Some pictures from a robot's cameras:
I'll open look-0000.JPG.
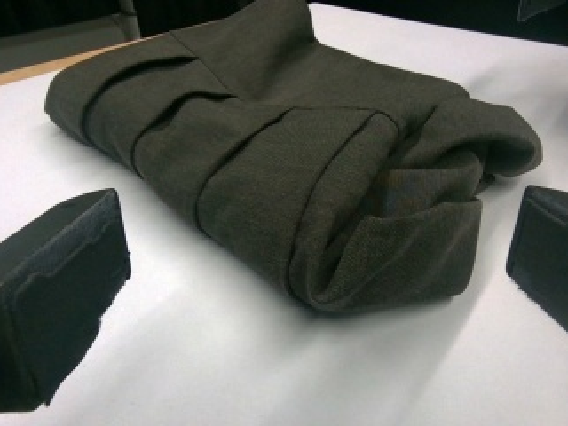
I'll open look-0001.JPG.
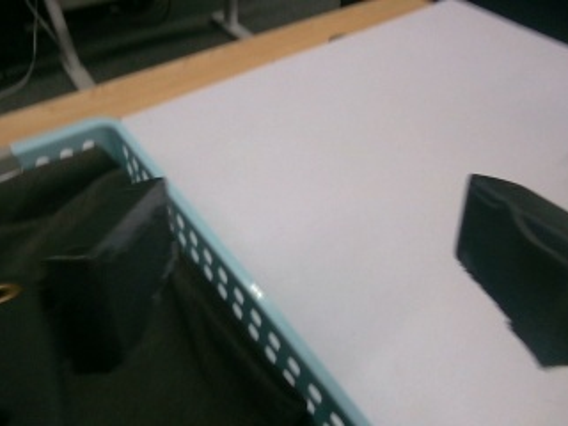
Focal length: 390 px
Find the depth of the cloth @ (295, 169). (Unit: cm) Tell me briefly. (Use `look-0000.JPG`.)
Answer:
16.2 cm or so.
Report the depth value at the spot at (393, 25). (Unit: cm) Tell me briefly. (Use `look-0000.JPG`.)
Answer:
The depth is 51.7 cm.
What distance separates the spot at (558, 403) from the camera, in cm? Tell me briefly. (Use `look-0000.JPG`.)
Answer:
Its depth is about 13.6 cm.
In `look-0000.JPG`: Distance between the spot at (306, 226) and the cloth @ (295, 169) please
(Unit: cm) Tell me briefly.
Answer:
roughly 2.8 cm
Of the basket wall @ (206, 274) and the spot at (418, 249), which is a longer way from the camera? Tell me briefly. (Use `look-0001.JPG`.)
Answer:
Farther: the spot at (418, 249)
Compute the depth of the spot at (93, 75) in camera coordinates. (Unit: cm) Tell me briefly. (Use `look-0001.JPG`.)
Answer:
Roughly 160.3 cm from the viewpoint.
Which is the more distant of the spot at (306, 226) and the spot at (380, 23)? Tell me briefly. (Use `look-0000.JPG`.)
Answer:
My answer is the spot at (380, 23).
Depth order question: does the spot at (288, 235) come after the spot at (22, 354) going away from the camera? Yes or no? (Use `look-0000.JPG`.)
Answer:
yes
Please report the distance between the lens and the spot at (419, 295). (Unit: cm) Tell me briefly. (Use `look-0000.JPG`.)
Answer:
Its depth is about 15.5 cm.
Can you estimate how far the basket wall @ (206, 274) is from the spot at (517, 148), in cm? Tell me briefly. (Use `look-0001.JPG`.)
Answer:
The distance is about 36.3 cm.
